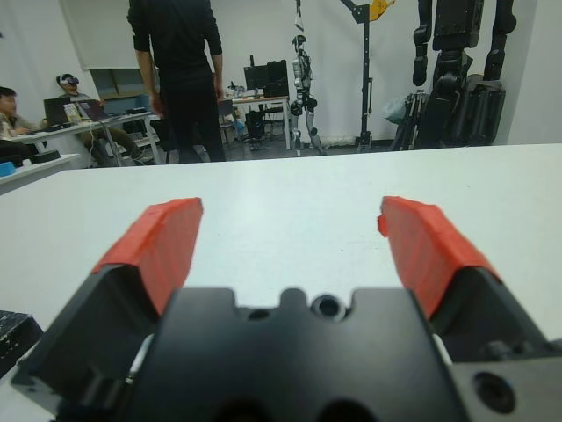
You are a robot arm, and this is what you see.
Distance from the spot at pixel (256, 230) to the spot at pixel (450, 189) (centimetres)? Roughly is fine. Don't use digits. Thirty-one centimetres
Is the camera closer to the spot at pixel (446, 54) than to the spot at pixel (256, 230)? Nope
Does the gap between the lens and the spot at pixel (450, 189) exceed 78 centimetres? Nope
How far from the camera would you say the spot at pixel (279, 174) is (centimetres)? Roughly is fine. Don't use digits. Fifty-six centimetres
